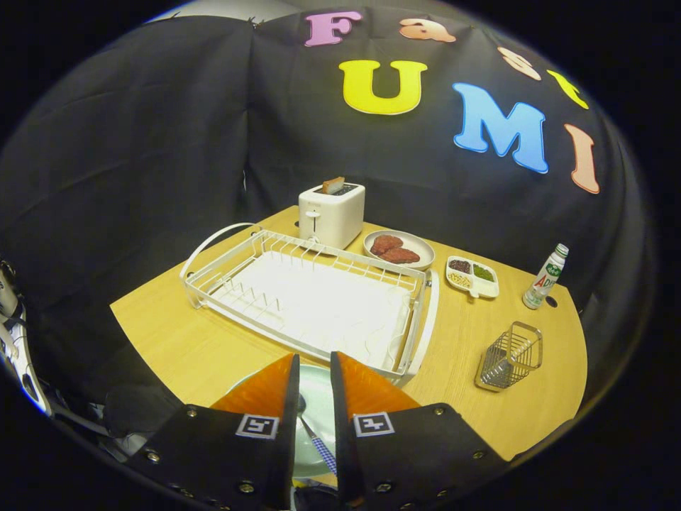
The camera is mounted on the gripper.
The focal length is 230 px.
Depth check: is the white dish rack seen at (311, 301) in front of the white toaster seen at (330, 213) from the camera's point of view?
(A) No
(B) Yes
B
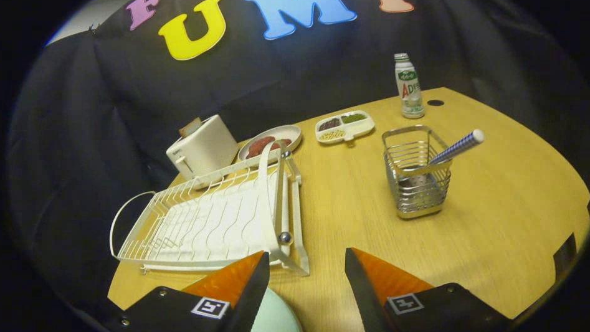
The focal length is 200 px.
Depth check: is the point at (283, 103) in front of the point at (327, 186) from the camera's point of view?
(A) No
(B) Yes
A
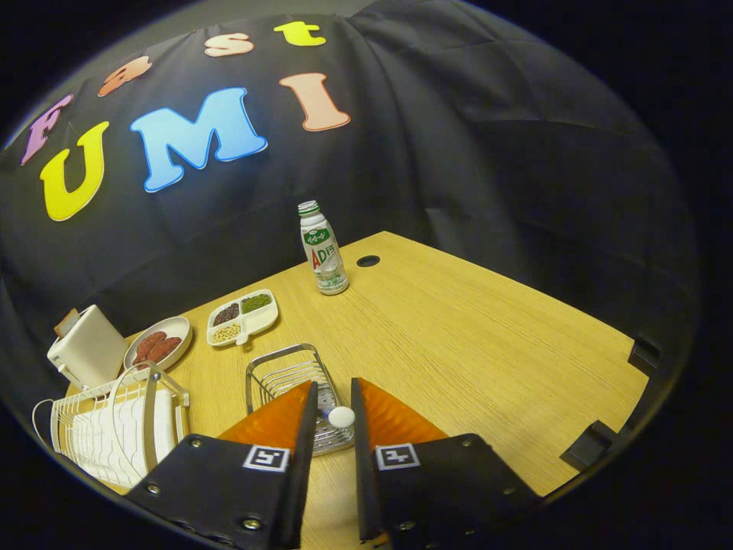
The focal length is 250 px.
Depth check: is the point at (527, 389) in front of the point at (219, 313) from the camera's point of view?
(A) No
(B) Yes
B
